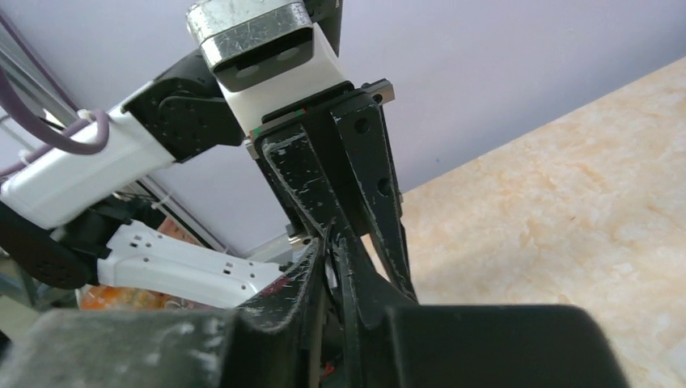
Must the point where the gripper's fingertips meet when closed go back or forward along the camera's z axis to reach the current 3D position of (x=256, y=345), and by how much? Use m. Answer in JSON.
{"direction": "back", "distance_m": 0.106}

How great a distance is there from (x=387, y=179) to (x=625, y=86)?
0.697 m

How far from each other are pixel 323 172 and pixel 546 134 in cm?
56.1

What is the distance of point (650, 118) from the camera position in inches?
19.97

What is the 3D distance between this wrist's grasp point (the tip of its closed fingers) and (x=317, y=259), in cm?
2.9

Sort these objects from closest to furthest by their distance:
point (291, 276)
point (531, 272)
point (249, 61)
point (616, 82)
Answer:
point (291, 276) → point (249, 61) → point (531, 272) → point (616, 82)

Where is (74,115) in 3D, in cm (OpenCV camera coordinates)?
(-44.6, -13.5, 57.4)

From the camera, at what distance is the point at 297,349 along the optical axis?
66 mm

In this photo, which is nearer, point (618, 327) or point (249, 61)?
point (249, 61)

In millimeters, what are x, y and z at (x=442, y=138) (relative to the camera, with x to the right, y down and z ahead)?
(191, -111, 670)

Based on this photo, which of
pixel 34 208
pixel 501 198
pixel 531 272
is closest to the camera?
pixel 34 208

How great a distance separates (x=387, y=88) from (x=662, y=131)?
1.716ft

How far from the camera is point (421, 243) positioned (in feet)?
1.863

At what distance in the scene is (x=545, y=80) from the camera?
0.615 meters

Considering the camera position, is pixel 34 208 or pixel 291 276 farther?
pixel 34 208

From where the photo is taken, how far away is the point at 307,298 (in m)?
0.088

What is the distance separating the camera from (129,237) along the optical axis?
1.266 feet

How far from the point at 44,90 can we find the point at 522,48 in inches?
30.60

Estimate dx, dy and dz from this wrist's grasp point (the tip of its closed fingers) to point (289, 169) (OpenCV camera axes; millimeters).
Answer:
(-21, -33, 16)

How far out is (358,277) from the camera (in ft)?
0.322

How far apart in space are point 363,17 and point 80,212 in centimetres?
46.2

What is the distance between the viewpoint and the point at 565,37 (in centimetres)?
57.6

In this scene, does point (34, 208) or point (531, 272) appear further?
point (531, 272)

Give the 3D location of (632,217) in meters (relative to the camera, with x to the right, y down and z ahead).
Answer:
(0.352, 0.026, 0.421)

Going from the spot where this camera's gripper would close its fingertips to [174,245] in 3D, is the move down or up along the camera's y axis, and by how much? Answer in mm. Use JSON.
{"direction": "down", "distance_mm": 37}

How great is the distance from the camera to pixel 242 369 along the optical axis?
0.040m

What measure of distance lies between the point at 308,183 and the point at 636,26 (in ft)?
2.301
